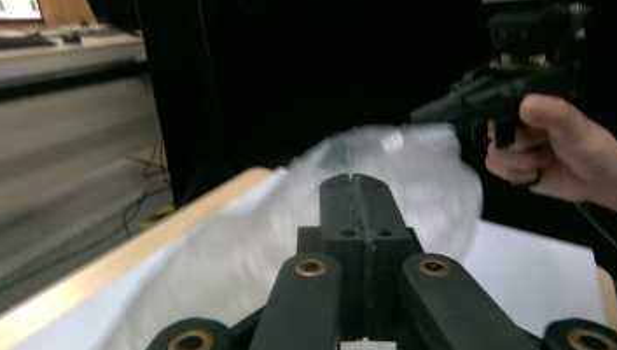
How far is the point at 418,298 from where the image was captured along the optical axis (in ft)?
0.207

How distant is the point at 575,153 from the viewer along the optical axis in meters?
0.277

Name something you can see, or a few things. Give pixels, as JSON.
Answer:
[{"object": "bag", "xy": [399, 174]}]

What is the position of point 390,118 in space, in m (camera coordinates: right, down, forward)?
(0.275, -0.189, 1.269)

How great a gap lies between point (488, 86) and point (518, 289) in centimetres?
28.3

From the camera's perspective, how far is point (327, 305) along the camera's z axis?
62mm

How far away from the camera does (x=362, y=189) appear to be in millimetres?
113

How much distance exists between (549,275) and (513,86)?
0.329m

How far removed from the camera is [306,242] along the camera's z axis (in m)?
0.093

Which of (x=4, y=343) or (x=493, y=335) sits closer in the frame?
(x=493, y=335)

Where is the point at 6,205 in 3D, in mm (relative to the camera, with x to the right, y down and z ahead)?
(-1097, 112, 1382)

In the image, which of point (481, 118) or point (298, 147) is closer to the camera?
point (481, 118)

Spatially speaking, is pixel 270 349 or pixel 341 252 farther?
pixel 341 252

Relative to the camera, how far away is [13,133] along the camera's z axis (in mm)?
1346

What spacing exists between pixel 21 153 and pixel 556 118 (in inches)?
65.34

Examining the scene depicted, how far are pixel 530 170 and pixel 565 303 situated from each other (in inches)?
8.94

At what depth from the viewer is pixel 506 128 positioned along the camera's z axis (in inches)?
10.85

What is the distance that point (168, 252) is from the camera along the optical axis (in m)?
0.502
